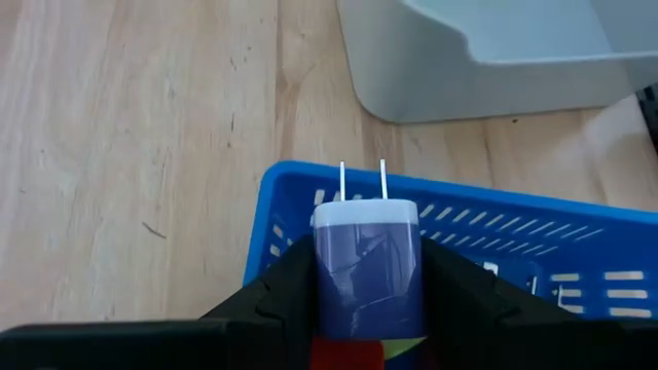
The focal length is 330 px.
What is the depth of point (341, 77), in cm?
19.6
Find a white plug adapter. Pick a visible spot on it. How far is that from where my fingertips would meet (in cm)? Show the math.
Where the fingertips would meet: at (362, 246), depth ~ 11.0 cm
White plug adapter: at (367, 264), depth ~ 8.8 cm
Forward = object depth - fingertip depth = 8.8 - 11.0 = -2.2 cm
Right of the fingertips ~ -0.1 cm
Down from the fingertips ~ 0.1 cm
Total distance = sqrt(forward**2 + right**2 + down**2) = sqrt((-2.2)**2 + (-0.1)**2 + 0.1**2) = 2.2 cm
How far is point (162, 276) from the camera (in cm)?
15.2
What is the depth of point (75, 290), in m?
0.145
